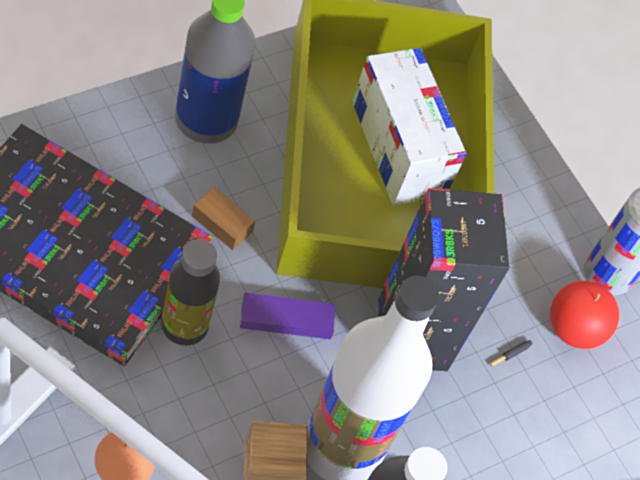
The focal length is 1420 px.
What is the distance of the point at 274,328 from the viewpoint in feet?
4.421

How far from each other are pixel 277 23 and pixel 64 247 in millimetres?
1400

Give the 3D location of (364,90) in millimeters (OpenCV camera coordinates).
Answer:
(46, -154, 1462)

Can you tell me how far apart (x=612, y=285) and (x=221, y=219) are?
1.300ft

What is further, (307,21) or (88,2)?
(88,2)

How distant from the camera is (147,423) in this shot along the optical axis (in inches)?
50.63

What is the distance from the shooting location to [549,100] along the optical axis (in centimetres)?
268.2

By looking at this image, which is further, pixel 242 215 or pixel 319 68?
pixel 319 68

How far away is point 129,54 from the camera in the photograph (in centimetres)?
256.4

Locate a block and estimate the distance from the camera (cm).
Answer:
[275, 451], 124.1 cm

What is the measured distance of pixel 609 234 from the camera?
4.543 feet

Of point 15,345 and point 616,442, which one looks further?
point 616,442

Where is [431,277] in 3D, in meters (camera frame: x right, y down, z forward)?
(0.094, 0.032, 1.203)

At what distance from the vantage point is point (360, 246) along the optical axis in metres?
1.333

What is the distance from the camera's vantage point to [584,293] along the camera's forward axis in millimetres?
1367

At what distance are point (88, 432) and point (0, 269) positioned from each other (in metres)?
0.173

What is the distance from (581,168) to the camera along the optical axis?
8.579 ft

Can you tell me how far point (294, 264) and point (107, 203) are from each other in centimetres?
18.9
